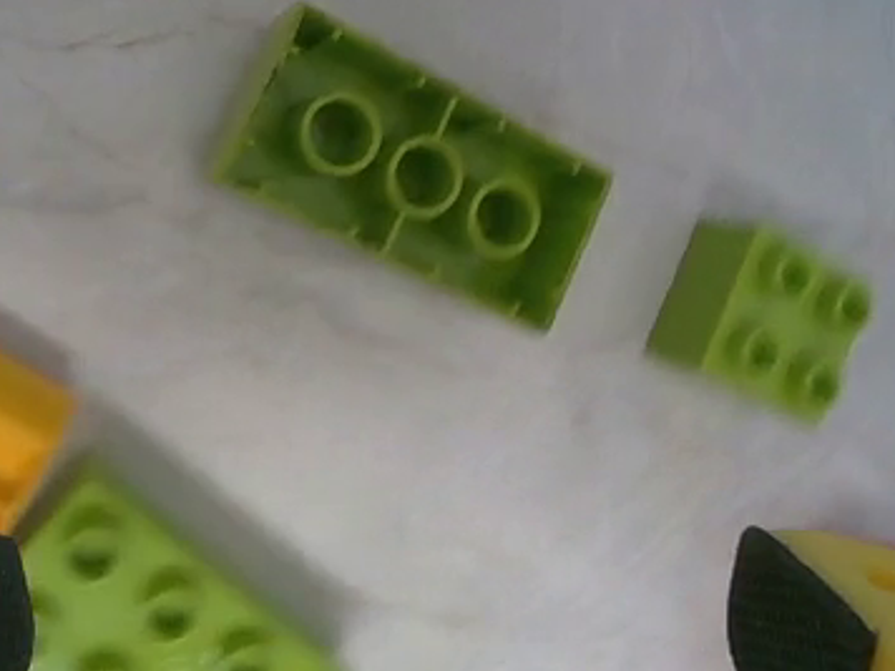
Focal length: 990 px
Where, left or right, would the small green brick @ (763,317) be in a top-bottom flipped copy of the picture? right
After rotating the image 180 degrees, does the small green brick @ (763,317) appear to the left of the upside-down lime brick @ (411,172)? yes
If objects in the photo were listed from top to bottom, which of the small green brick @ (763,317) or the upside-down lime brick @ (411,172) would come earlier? the upside-down lime brick
